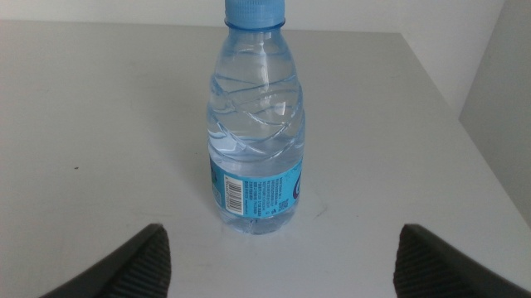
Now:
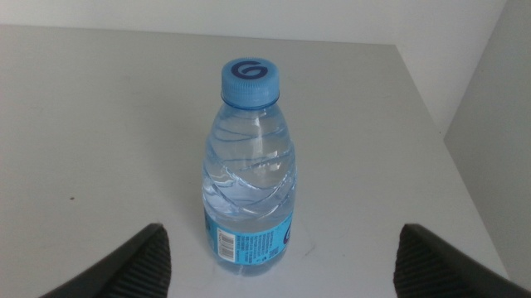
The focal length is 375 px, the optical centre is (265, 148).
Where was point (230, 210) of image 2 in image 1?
[236, 150]
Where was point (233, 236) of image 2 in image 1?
[241, 182]
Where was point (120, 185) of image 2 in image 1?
[126, 155]
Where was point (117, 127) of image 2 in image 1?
[123, 106]
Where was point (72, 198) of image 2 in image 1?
[76, 167]
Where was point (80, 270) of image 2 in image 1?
[83, 231]
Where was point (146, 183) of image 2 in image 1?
[152, 154]
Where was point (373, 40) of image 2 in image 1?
[377, 29]
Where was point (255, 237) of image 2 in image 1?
[263, 184]
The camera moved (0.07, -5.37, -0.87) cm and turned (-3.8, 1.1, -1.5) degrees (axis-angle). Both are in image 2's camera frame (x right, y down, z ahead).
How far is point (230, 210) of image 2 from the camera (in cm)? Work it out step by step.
Same point in image 1: (236, 150)
Lens distortion: small
Without the rotation = (236, 150) rotated by (3.8, -1.1, 1.5) degrees = (229, 124)
Shift in y = 124 − 210 = -86 px
Pixels from centre = 124 − 148 = -24 px
Depth = (focal length × move down − pixels from centre × move ahead) ÷ shift = (375 × (-5.37) − (-24) × (-0.87)) ÷ (-86) = (-2013.75 − 20.88) ÷ (-86) = -2034.63 ÷ (-86) = 23.7 cm
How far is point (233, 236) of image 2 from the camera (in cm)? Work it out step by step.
Same point in image 1: (241, 182)
Lens distortion: small
Without the rotation = (241, 182) rotated by (3.8, -1.1, 1.5) degrees = (233, 156)
Shift in y = 156 − 236 = -80 px
Pixels from centre = 156 − 148 = 8 px
Depth = (focal length × move down − pixels from centre × move ahead) ÷ shift = (375 × (-5.37) − 8 × (-0.87)) ÷ (-80) = (-2013.75 − (-6.96)) ÷ (-80) = -2006.79 ÷ (-80) = 25.1 cm
